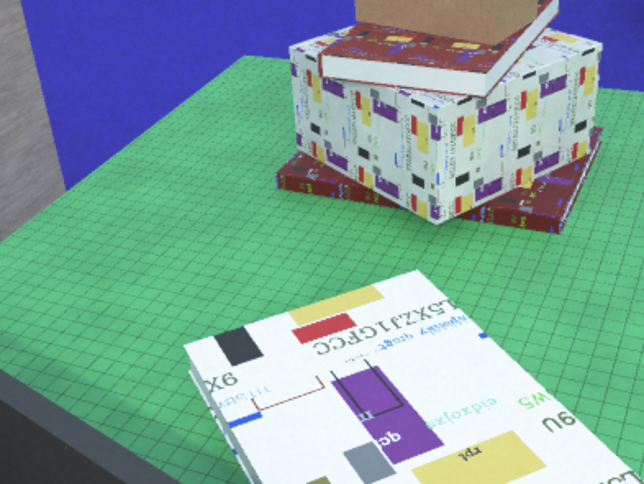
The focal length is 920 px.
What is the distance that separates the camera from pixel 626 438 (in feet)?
1.623

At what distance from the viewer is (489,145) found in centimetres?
66.5

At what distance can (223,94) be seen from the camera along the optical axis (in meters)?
0.936

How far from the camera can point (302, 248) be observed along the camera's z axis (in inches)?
26.63

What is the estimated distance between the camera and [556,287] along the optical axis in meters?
0.616

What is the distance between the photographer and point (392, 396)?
502 mm

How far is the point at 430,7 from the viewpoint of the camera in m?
0.672

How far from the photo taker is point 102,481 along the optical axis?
0.336m

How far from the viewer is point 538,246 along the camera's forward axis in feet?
2.163
